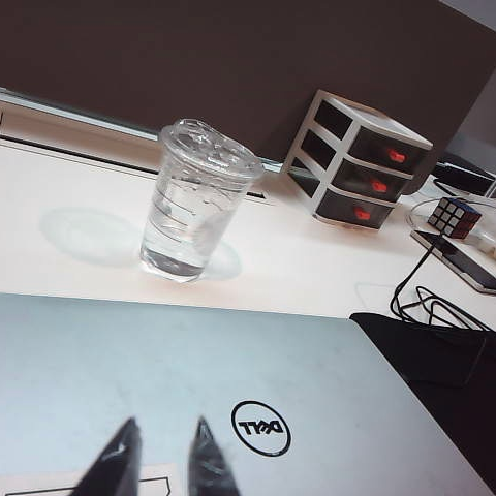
L/R of the slim silver-grey laptop at pixel (306, 408) w.r.t. gripper	right
measured fingertip distance to the cup at pixel (208, 173)	28.8 cm
remaining end effector advance to the slim silver-grey laptop at pixel (306, 408)	16.3 cm
